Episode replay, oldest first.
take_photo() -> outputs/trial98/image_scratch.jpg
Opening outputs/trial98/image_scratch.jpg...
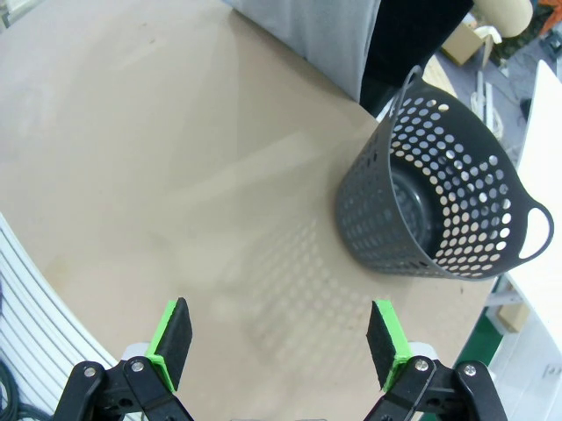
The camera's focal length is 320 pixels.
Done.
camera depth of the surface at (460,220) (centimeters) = 48.2
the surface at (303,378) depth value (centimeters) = 42.6
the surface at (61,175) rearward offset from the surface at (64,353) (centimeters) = 5.8
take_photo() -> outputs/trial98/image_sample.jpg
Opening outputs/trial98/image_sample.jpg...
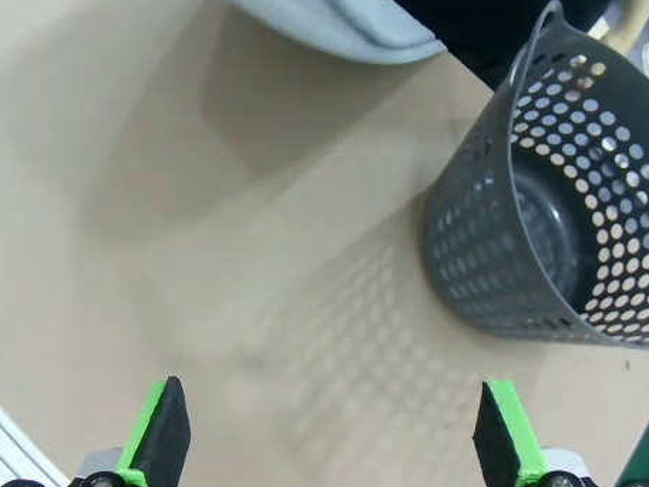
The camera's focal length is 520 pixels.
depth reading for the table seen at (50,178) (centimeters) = 43.2
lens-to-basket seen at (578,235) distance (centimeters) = 53.2
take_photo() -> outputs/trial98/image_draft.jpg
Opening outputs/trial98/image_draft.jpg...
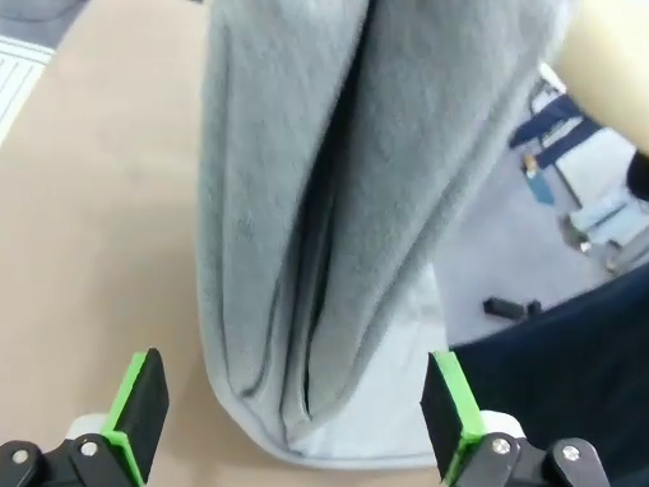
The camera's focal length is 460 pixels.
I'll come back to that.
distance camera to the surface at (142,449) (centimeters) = 10.3
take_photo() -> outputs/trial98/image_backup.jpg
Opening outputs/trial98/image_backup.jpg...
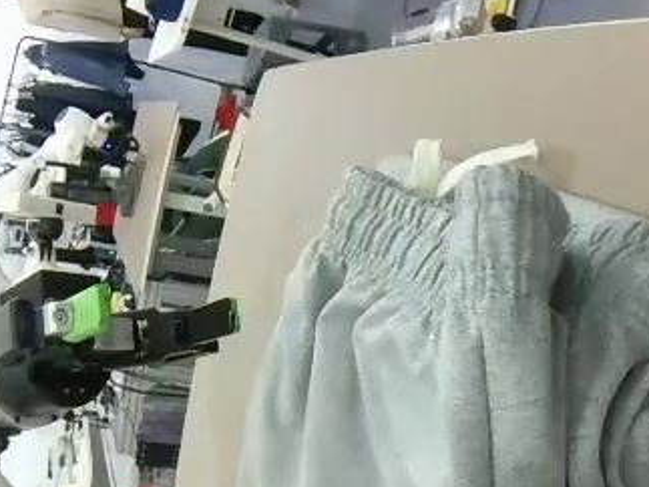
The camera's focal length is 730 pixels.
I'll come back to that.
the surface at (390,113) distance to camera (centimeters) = 46.8
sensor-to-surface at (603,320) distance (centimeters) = 20.0
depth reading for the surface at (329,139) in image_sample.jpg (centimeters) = 50.3
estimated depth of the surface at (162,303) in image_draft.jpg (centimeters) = 42.7
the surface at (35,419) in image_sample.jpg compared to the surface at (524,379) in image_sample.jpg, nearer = surface at (35,419) in image_sample.jpg
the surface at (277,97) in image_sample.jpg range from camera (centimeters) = 50.3
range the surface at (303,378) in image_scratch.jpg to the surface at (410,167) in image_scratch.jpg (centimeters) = 39.4
